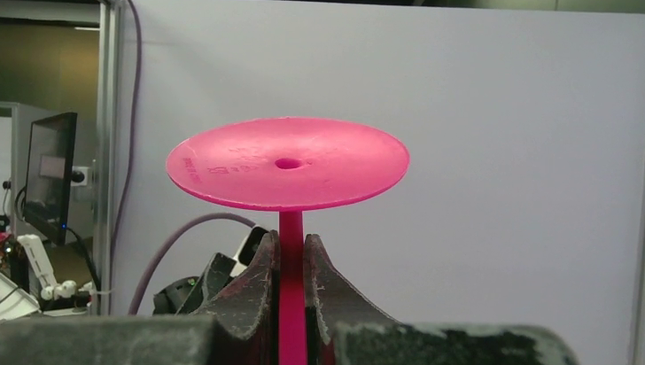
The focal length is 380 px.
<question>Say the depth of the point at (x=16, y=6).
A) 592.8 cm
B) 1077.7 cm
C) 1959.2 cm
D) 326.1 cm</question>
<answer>D</answer>
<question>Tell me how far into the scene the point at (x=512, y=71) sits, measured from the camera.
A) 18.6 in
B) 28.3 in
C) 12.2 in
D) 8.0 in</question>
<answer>B</answer>
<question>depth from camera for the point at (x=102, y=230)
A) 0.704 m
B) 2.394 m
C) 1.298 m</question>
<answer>A</answer>
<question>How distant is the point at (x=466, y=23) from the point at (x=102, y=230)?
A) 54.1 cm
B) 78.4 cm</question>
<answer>B</answer>
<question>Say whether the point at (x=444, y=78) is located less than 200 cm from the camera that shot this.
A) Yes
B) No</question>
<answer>A</answer>
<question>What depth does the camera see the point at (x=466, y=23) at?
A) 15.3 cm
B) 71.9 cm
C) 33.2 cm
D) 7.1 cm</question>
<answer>B</answer>
